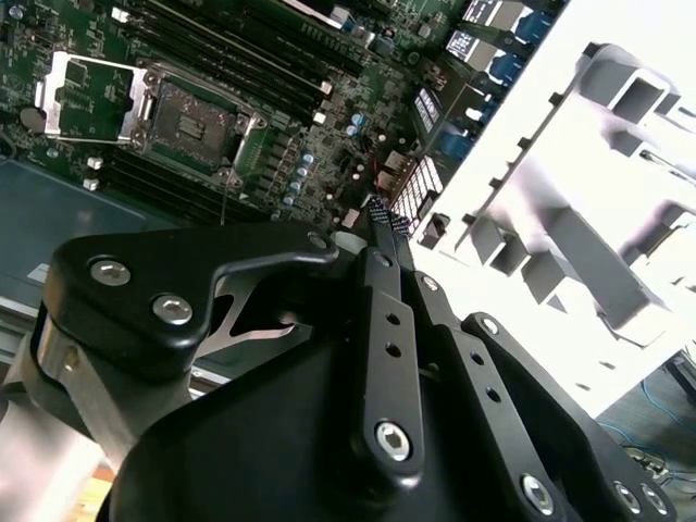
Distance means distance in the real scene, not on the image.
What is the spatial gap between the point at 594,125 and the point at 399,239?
285 millimetres

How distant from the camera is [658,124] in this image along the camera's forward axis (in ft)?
1.101

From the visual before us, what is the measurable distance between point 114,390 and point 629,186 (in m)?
0.416

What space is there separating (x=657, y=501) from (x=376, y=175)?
0.283 meters

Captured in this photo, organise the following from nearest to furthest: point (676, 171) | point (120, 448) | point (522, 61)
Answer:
point (120, 448) → point (522, 61) → point (676, 171)

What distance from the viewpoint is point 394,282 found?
11.2 centimetres

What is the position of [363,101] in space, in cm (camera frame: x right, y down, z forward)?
(1.3, -11.8, 32.3)

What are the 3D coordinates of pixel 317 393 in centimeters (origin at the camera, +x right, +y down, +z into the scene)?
(-0.5, 2.3, 7.4)

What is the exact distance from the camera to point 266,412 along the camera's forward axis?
0.217 ft

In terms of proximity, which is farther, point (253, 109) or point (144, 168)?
point (144, 168)

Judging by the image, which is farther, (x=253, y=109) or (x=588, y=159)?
(x=588, y=159)

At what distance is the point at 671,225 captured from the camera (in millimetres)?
369

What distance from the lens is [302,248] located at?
4.16 inches

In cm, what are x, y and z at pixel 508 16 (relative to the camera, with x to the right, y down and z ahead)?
(11.0, -16.5, 29.1)

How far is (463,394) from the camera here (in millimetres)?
82

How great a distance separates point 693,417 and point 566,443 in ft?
7.226

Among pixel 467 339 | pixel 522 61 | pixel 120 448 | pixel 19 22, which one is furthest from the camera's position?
pixel 19 22

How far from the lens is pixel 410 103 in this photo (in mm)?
319

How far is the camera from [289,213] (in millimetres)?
374

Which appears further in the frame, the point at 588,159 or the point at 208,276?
the point at 588,159

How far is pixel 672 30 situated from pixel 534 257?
0.651ft

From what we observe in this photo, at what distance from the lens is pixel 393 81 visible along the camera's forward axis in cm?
31.4
